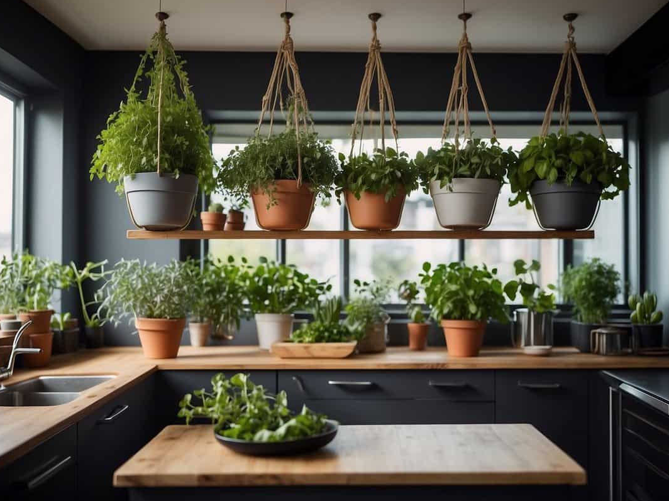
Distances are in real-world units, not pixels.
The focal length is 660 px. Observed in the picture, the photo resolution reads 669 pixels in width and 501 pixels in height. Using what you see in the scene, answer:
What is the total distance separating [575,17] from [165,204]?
2474mm

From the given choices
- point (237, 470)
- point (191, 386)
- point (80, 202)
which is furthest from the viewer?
point (80, 202)

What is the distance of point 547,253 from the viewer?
4.31 metres

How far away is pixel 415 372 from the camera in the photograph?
3.40 m

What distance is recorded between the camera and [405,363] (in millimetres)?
3388

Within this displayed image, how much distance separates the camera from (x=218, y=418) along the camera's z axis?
6.45 feet

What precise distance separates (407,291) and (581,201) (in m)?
1.75

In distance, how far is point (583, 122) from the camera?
430 centimetres

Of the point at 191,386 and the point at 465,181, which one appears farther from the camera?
the point at 191,386

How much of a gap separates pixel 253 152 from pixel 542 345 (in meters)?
2.21

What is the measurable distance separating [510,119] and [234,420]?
307cm

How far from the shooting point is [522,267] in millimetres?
3997

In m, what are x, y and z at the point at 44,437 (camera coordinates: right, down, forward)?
(-0.91, 0.59, 2.07)

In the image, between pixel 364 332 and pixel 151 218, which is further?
pixel 364 332

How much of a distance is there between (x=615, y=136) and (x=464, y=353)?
189 cm

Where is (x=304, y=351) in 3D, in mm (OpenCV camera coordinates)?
(-161, 534, 3483)

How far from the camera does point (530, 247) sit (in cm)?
432

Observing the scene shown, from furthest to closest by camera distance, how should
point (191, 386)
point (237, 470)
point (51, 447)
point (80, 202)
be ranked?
point (80, 202) → point (191, 386) → point (51, 447) → point (237, 470)

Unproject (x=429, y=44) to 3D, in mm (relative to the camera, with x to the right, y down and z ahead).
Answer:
(574, -1253, 3991)

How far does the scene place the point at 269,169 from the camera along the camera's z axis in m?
2.42

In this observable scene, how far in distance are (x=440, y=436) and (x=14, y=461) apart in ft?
4.23

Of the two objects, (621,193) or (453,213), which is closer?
(453,213)

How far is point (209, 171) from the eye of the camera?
102 inches
